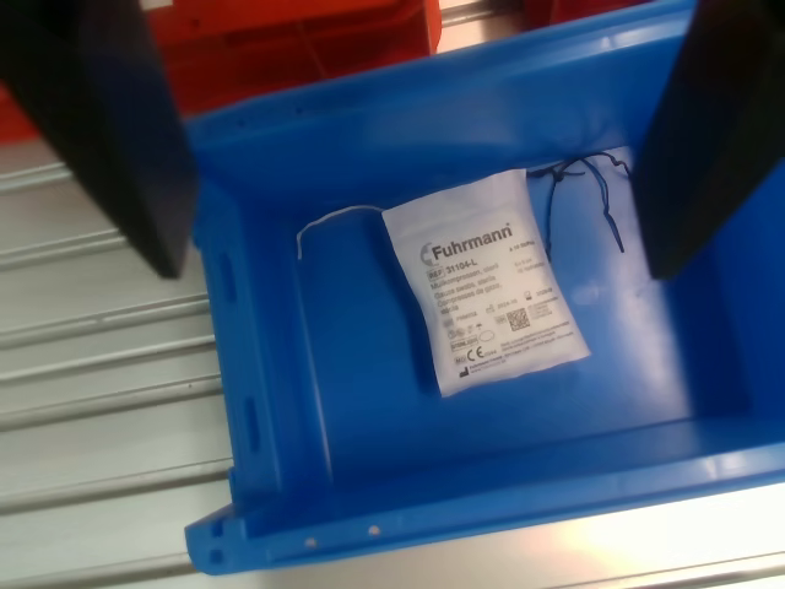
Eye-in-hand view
Longest side of the puffy white bandage packet — how long? Answer: roughly 85 mm
narrower than 30 mm, the puffy white bandage packet? Answer: no
what depth is the puffy white bandage packet at Answer: roughly 320 mm
